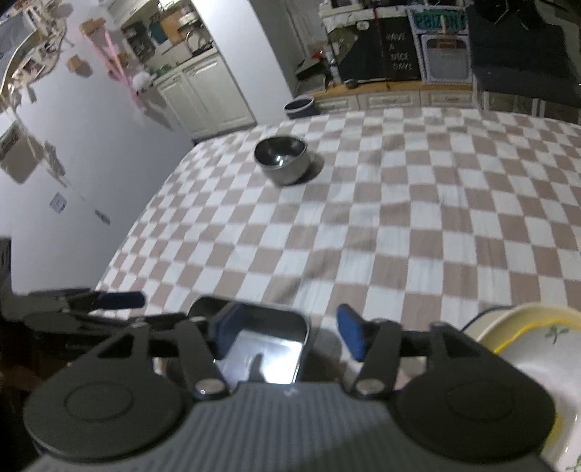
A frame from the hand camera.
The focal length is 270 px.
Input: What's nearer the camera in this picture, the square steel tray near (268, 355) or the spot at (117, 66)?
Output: the square steel tray near (268, 355)
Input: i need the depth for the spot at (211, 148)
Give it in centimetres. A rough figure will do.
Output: 62cm
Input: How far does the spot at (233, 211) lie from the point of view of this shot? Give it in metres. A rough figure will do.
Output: 0.43m
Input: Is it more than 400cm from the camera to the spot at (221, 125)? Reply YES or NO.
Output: NO
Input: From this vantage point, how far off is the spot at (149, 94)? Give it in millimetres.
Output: 931mm
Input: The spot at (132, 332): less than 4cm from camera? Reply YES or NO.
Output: NO
